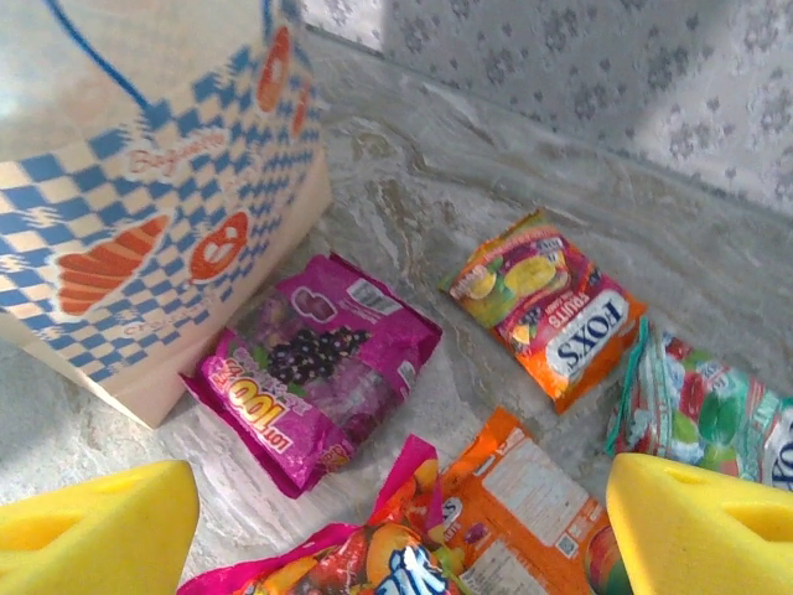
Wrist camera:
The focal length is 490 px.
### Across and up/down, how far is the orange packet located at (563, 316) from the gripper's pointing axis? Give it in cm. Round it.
To line the gripper up with the orange packet located at (563, 316) in its own frame, it should move 14 centimetres to the right and 12 centimetres down.

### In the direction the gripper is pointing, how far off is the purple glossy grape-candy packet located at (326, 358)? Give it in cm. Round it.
Close to 24 centimetres.

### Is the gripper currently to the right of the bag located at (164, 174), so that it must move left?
yes

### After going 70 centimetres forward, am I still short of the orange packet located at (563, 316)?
no

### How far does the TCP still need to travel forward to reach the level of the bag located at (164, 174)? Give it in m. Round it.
Looks like 0.15 metres.

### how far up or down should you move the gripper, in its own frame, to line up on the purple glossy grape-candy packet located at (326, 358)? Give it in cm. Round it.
The up/down offset of the purple glossy grape-candy packet located at (326, 358) from the tool axis, in gripper coordinates, is 13 centimetres down.

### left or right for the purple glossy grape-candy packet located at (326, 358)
For the purple glossy grape-candy packet located at (326, 358), it's left.

